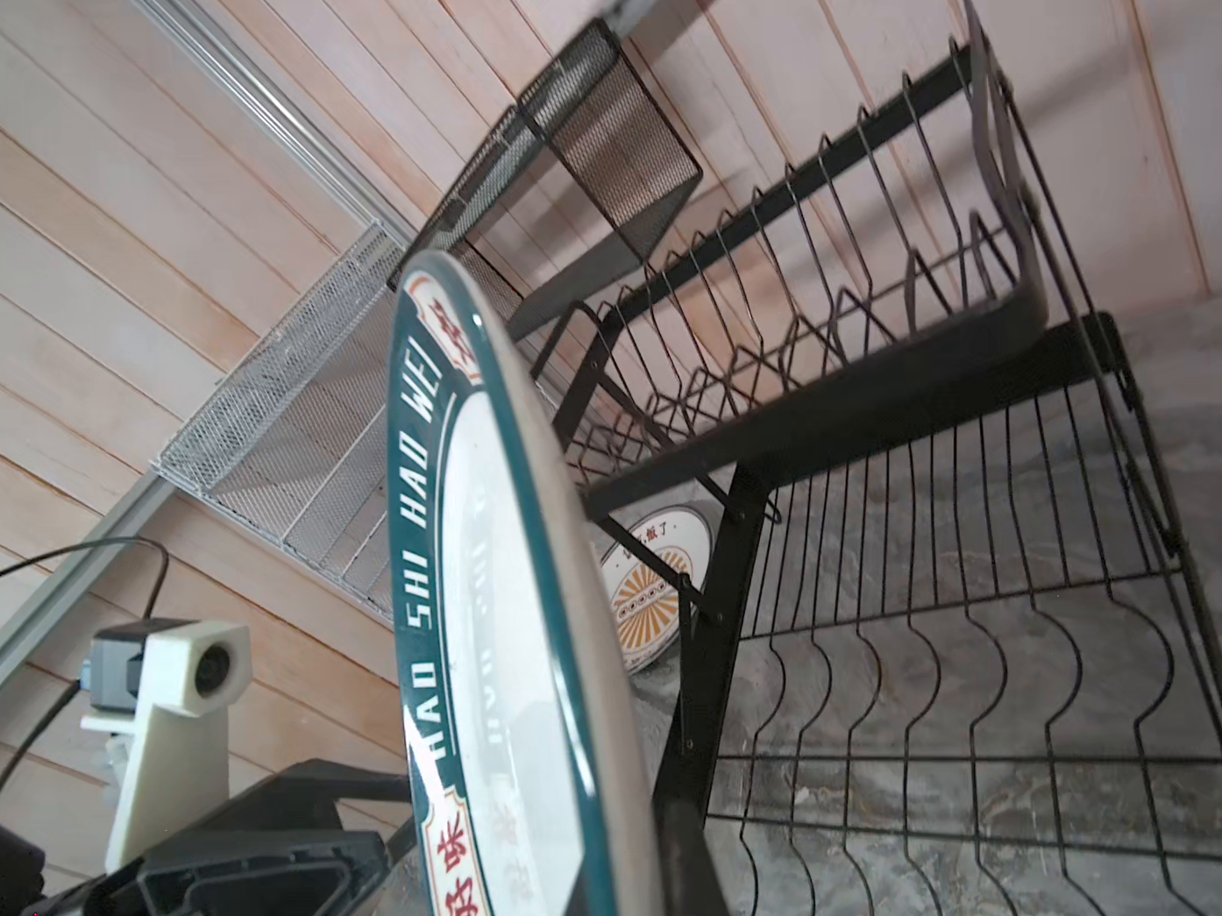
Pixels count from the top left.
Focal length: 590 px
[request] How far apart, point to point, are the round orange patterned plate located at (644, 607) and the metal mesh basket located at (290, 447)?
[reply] It's about 423 mm.
